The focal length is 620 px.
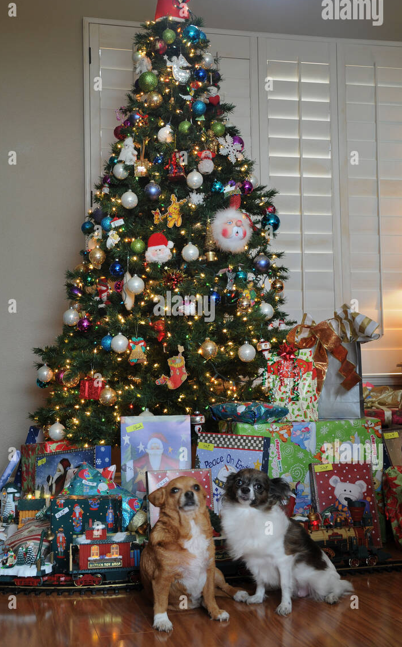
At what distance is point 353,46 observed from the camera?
4.58m

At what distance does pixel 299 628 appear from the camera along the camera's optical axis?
5.78ft

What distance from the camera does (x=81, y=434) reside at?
121 inches

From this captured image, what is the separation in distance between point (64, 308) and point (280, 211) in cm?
164

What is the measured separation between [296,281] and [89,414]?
1.89m

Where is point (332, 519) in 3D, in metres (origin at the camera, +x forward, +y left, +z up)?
(2.52, -0.53, -0.79)

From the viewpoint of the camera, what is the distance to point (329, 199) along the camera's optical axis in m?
4.45

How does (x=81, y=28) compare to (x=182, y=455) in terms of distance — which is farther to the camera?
(x=81, y=28)

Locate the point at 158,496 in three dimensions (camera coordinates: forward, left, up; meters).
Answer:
(1.93, 0.13, -0.54)

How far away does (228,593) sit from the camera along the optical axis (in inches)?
81.2

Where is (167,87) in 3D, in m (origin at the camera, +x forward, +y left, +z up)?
(3.34, 0.18, 1.26)

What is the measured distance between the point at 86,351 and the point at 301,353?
1140 mm

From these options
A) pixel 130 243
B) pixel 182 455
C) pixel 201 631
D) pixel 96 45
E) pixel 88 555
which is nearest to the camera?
pixel 201 631

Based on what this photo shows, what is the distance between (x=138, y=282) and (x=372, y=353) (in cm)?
209

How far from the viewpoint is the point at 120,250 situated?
10.3 feet

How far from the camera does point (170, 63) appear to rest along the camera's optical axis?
3361mm

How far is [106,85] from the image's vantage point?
4.16 meters

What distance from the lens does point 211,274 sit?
3.22 m

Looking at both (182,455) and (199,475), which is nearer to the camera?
(199,475)

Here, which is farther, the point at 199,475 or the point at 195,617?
the point at 199,475

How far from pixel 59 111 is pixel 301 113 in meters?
1.69

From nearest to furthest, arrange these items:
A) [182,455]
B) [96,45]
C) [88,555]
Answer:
[88,555] < [182,455] < [96,45]

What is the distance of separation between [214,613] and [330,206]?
3.22m
